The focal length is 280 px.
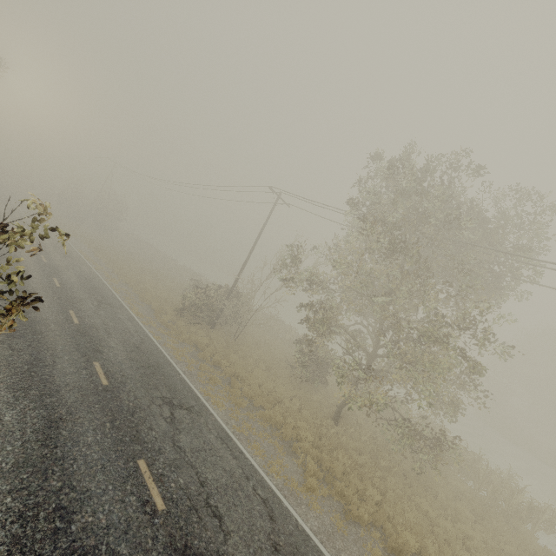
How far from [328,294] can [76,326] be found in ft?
42.5

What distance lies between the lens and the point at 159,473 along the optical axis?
7.26m

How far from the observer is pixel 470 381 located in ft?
41.7

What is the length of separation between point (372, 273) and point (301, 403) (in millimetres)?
8533

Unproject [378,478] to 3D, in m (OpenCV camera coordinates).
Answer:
(4.27, 8.53, 11.84)

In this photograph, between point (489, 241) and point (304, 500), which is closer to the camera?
point (304, 500)

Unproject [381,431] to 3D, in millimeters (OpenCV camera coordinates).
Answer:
(5065, 7481, 13562)

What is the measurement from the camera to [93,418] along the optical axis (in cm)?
807

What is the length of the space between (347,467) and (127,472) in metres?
8.54

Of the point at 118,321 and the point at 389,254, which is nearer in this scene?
the point at 389,254

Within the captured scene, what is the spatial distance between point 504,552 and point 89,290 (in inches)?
960

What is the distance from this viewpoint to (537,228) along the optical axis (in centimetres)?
1140

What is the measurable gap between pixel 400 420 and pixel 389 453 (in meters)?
2.46

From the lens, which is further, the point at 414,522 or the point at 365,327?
the point at 365,327

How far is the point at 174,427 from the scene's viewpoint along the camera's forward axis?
9188mm

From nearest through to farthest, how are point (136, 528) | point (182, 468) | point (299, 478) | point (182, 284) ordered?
point (136, 528)
point (182, 468)
point (299, 478)
point (182, 284)

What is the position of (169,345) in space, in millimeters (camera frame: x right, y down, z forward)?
(-6067, 3777, 15594)

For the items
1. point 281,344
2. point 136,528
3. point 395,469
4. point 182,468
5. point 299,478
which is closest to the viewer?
point 136,528

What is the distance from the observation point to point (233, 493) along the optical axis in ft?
25.4
